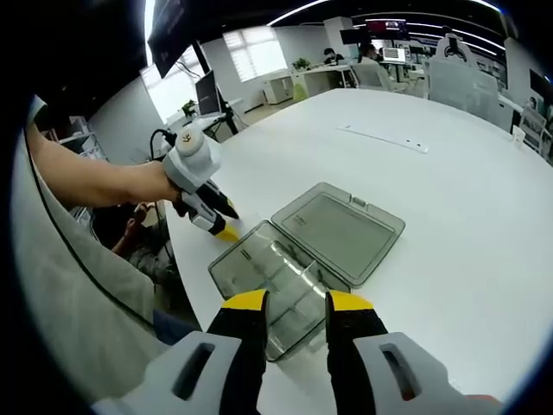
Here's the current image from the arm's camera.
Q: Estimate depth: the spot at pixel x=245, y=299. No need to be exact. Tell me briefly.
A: 9 cm from the camera.
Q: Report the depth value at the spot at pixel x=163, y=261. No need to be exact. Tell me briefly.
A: About 75 cm.
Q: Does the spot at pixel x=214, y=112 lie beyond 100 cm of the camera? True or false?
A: False
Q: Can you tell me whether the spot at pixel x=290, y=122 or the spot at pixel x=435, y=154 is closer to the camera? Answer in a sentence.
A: It's the spot at pixel x=435, y=154.
